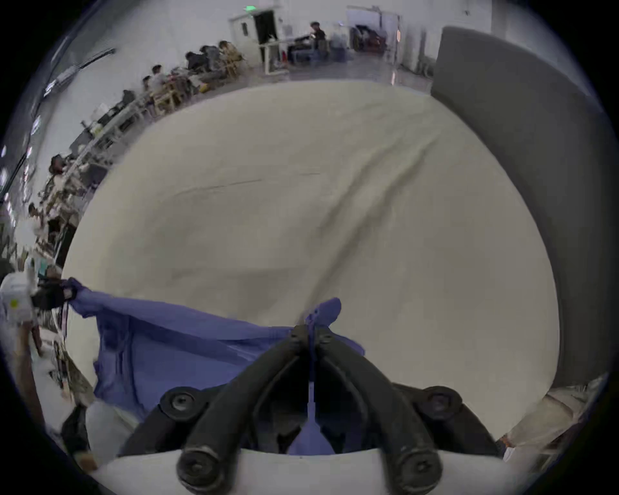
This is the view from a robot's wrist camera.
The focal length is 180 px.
Question: Distance to the surface at x=390, y=241 exceeds distance to the surface at x=327, y=316 by how much?
(A) 2.6 cm
(B) 4.7 cm
Answer: (B) 4.7 cm

Question: From the viewpoint of this shot, is the surface at x=292, y=158 under 20 cm away?
(A) Yes
(B) No
Answer: (B) No

Question: Camera distance of the surface at x=192, y=249?
(A) 59.3 cm
(B) 7.8 cm
(C) 30.1 cm
(D) 15.3 cm
Answer: (C) 30.1 cm

Question: Give me the range from the camera to the surface at x=412, y=299.
(A) 23.9 cm
(B) 12.7 cm
(C) 3.6 cm
(D) 6.7 cm
Answer: (A) 23.9 cm

Question: Next: the surface at x=178, y=347 or the surface at x=233, y=133, which is closer to the camera?
(A) the surface at x=233, y=133
(B) the surface at x=178, y=347
Answer: (B) the surface at x=178, y=347

Question: Estimate the true distance between the surface at x=192, y=249 and the surface at x=292, y=158.
(A) 94.6 cm
(B) 16.0 cm
(C) 52.3 cm
(D) 28.9 cm
Answer: (D) 28.9 cm

Question: From the surface at x=327, y=316, how far is the surface at x=412, y=299?
(A) 6.3 cm
(B) 13.1 cm
Answer: (B) 13.1 cm

